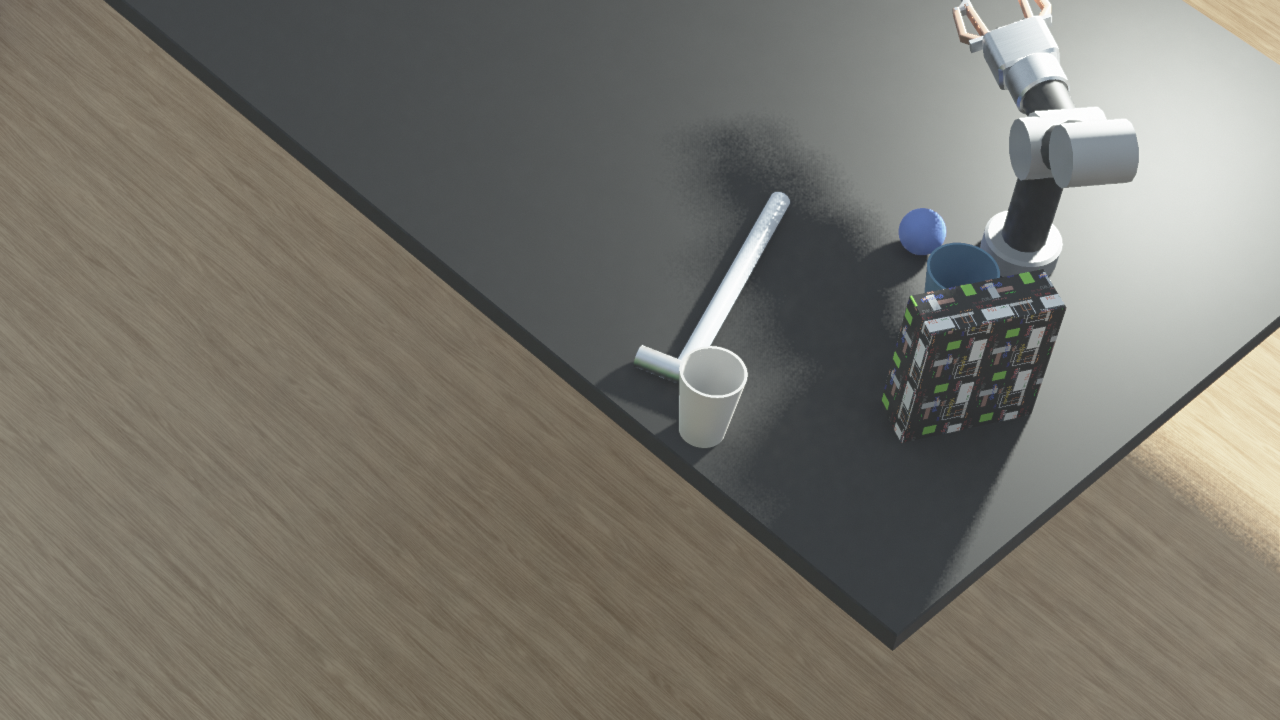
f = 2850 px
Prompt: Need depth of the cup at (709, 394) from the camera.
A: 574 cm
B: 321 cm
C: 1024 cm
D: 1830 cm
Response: B

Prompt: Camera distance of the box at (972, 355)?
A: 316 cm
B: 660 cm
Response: A

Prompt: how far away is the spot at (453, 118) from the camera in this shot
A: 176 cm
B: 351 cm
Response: B

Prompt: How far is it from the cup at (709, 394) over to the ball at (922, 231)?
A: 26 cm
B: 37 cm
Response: B

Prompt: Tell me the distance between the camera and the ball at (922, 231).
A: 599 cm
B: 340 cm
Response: B

